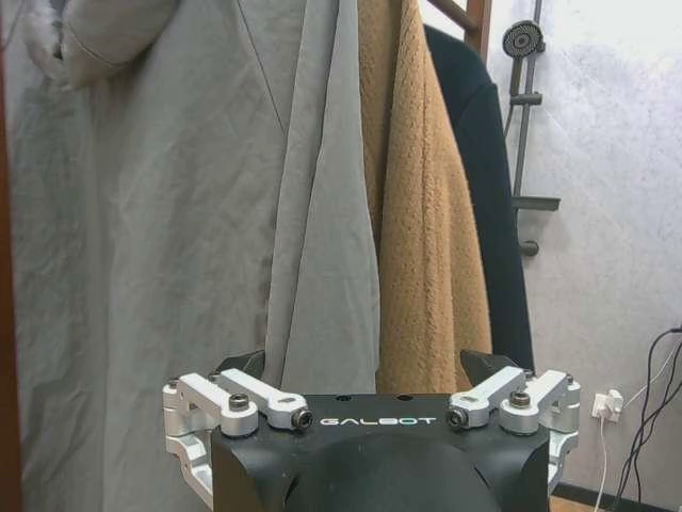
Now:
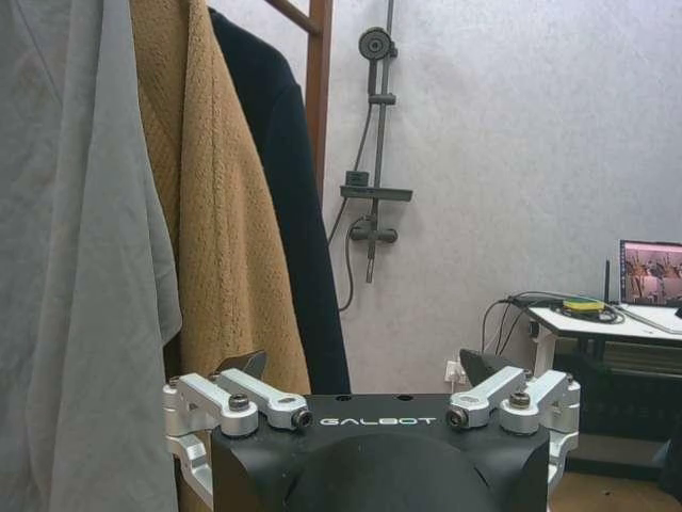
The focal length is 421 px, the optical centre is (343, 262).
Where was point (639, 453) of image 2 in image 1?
out of view
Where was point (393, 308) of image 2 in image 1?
[531, 328]
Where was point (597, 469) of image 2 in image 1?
out of view
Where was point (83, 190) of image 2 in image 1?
[304, 211]
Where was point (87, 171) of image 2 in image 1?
[311, 190]
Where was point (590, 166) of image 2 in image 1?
out of view
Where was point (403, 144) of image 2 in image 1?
[548, 147]
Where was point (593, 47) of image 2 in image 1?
out of view
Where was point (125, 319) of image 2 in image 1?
[341, 360]
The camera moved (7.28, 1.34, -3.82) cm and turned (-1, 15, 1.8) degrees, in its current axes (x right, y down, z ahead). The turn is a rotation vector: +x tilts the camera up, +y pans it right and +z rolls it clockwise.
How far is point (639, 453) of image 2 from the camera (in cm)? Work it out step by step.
In image 1: out of view, so can't triangulate
Depth: about 146.7 cm
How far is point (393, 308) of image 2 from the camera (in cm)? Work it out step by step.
In image 1: (531, 328)
Lens distortion: small
Without the rotation = (531, 328) rotated by (1, -15, -1.8) degrees = (412, 312)
Shift in x = 412 - 393 = 19 px
Pixels from centre = 412 - 343 = 69 px
Depth = (focal length * move right - pixels from centre * move ahead) / shift = (421 * 7.28 - 69 * (-3.82)) / 19 = (3064.88 - (-263.58)) / 19 = 3328.46 / 19 = 175.2 cm
